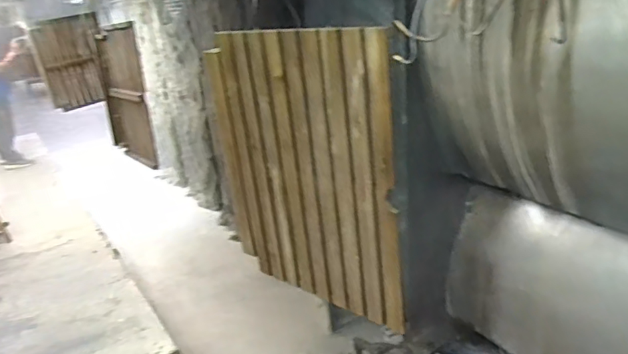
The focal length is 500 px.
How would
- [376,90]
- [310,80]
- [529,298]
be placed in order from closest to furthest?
[376,90]
[310,80]
[529,298]

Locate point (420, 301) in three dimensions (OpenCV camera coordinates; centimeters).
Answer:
(53.3, 62.0, 247.6)

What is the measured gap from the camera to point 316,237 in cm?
136.2

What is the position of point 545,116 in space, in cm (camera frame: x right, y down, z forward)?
(76.4, -19.9, 163.7)

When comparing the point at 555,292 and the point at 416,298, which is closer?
the point at 555,292

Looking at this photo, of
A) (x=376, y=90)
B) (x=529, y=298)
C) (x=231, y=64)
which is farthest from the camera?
(x=529, y=298)

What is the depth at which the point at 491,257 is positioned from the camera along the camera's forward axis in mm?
2319

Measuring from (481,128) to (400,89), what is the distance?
1.221 feet

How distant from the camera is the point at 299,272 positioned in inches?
57.79

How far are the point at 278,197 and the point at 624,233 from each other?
4.191 feet

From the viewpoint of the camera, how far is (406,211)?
2.332 m

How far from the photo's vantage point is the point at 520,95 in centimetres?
169.7

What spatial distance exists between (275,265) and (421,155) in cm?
98.8

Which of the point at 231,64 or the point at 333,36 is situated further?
the point at 231,64

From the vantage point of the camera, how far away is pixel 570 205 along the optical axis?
6.142ft

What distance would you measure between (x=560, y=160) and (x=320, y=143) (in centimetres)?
94.4

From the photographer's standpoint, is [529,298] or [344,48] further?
[529,298]

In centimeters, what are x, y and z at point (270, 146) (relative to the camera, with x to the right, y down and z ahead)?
(-12.0, -8.5, 136.2)

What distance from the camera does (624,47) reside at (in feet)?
4.421

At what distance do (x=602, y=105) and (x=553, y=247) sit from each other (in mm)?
837

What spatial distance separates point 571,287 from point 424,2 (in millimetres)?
1313

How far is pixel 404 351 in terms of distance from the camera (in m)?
2.519

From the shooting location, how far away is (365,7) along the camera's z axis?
2108 millimetres
